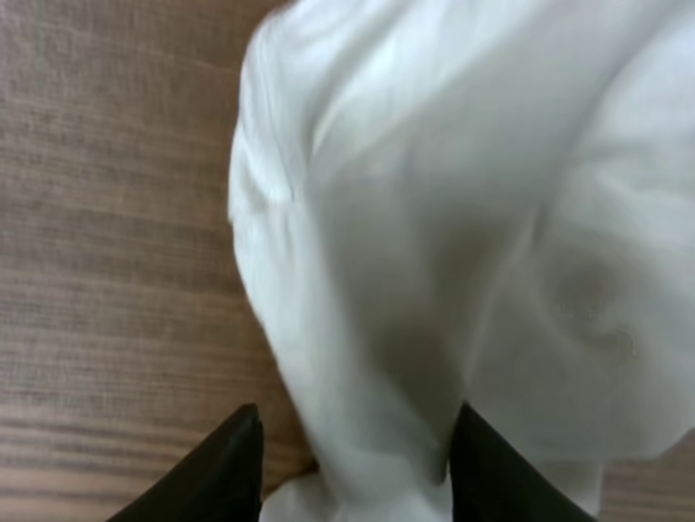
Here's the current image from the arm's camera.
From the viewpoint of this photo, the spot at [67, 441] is 4.4 inches away.
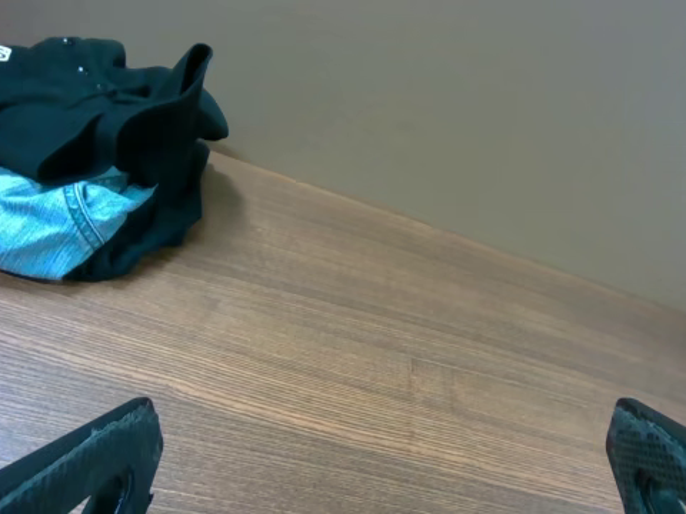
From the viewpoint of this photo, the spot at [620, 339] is 20.8 inches away.
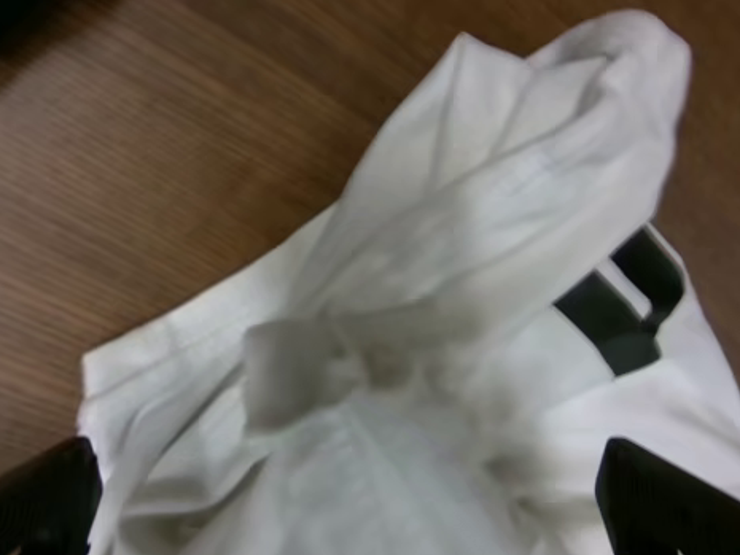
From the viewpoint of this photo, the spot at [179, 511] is 6.7 inches away.
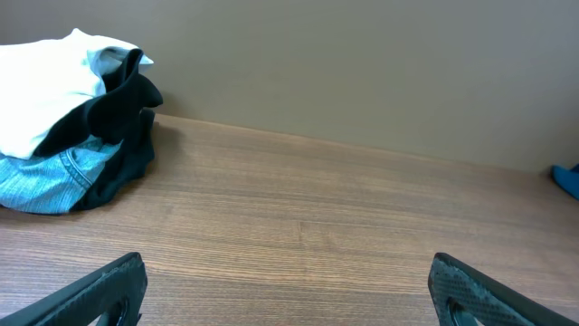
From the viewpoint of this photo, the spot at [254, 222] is 14.7 inches away.
